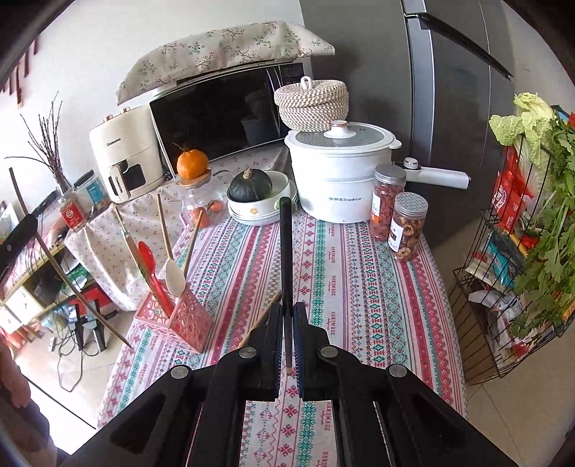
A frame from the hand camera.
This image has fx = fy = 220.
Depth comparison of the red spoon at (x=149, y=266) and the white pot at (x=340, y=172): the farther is the white pot.
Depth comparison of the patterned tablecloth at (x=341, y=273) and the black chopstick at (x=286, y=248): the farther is the patterned tablecloth.
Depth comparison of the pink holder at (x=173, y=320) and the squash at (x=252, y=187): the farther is the squash.
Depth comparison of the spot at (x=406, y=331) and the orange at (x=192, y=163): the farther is the orange at (x=192, y=163).
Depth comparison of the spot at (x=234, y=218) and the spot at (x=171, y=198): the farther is the spot at (x=171, y=198).
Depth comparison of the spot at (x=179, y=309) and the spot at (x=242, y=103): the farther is the spot at (x=242, y=103).
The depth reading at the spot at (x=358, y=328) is 0.30 metres.
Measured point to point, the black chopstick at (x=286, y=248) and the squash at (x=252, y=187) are 0.38 metres apart.
